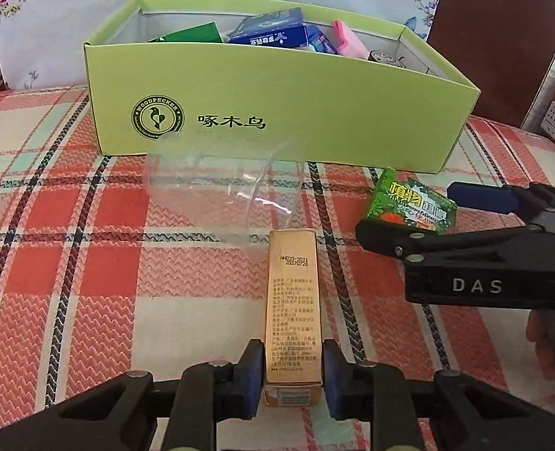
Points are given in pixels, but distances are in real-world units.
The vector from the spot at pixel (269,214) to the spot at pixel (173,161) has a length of 8 centimeters.
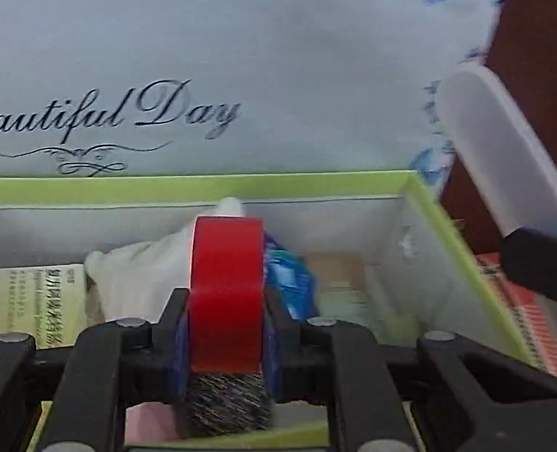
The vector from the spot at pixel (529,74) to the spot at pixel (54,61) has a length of 30 centimeters.
